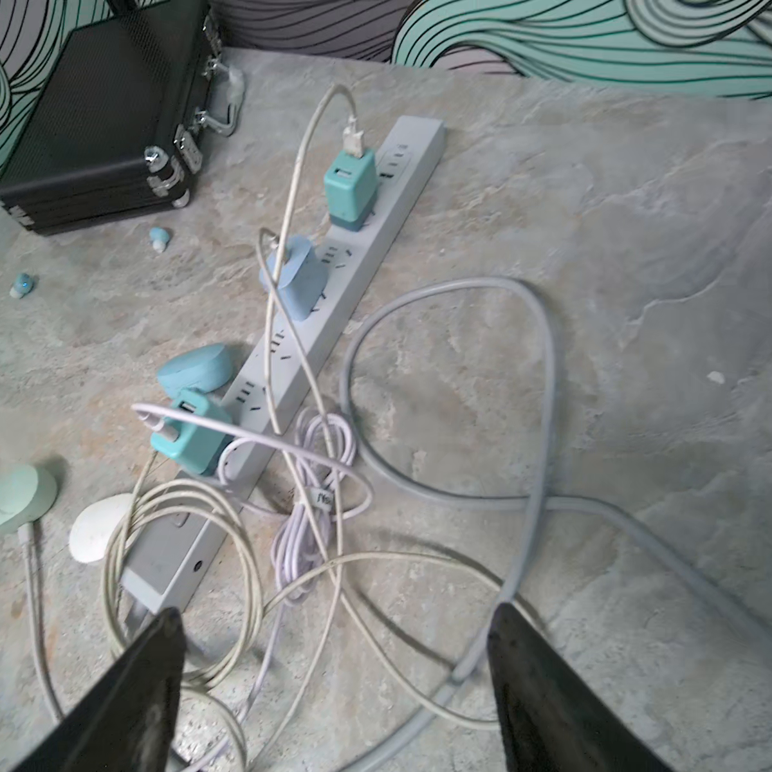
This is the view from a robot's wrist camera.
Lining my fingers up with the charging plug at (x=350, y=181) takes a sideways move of 1.6 cm to the right.
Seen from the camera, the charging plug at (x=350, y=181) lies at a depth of 32.6 cm.
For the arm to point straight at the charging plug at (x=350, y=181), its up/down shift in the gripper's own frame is 6.8 cm up.
